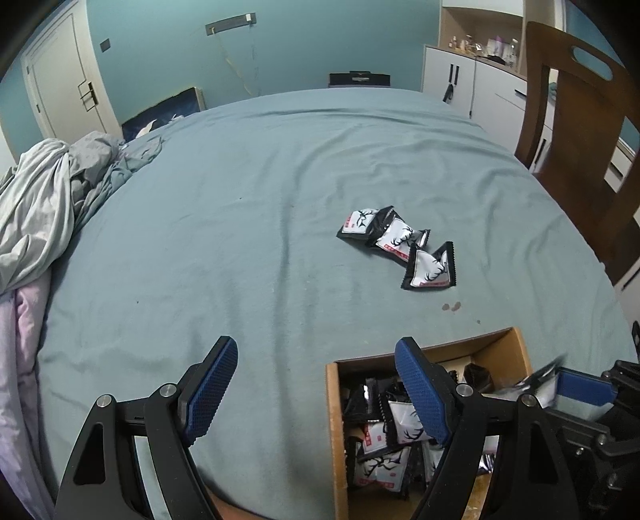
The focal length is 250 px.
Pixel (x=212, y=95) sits 129.1 centimetres from the camera.
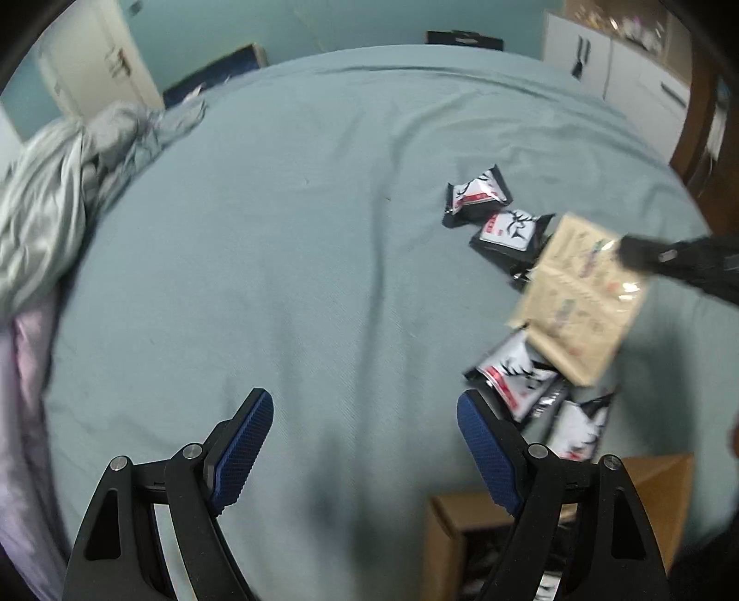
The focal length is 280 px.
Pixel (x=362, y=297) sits 21.6 centimetres from the camera.
